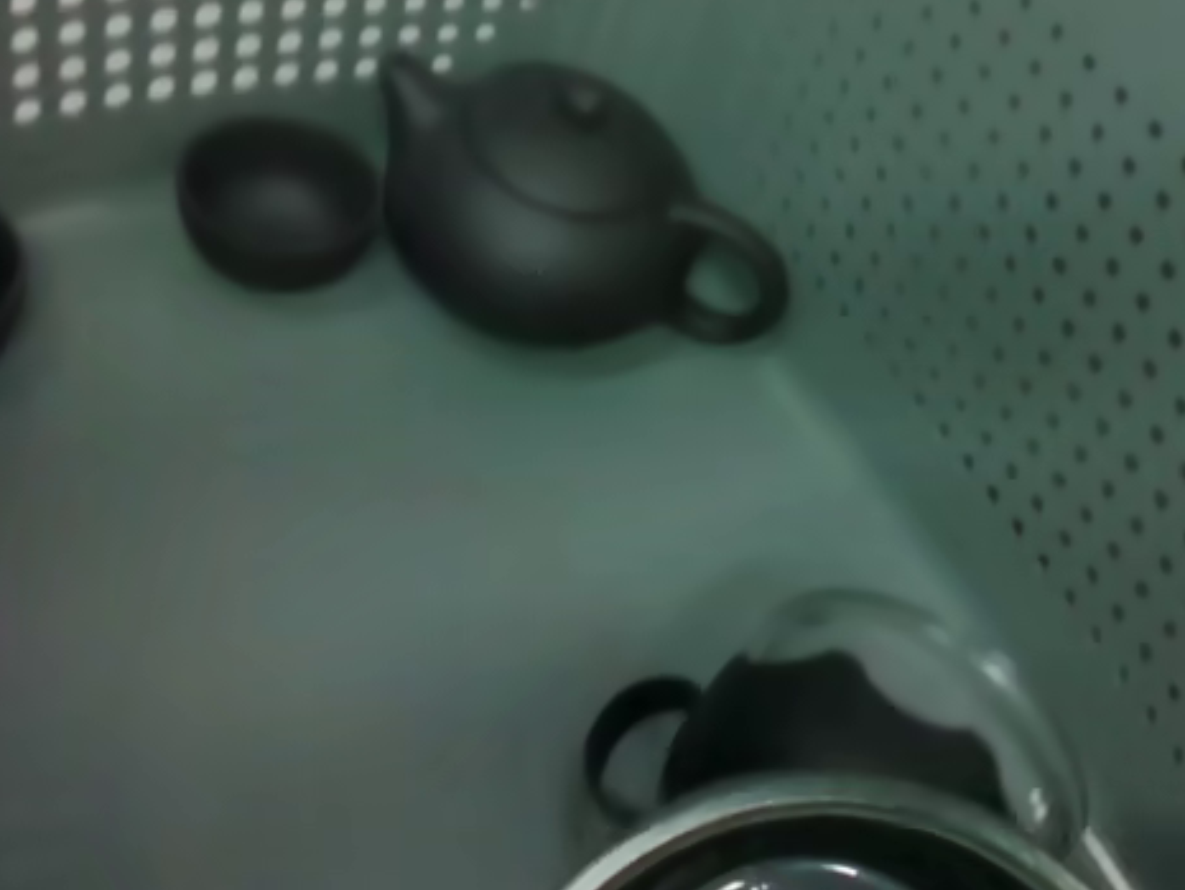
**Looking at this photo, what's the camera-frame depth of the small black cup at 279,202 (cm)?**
About 38.2 cm

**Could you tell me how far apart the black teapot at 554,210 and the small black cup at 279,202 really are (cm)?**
About 7.0 cm

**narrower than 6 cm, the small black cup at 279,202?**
Yes

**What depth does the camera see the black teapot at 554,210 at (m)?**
About 0.372 m

